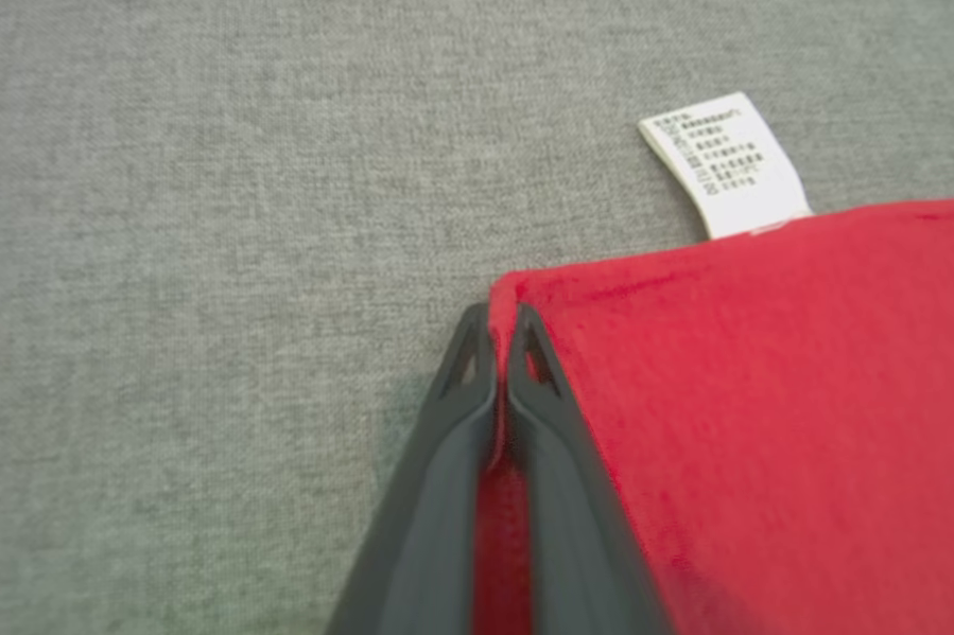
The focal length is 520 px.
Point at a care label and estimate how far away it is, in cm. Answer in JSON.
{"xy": [714, 142], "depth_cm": 10.7}
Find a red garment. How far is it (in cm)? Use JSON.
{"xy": [865, 378], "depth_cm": 9.6}
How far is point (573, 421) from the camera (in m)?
0.076
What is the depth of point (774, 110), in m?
0.114
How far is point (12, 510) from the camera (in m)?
0.078
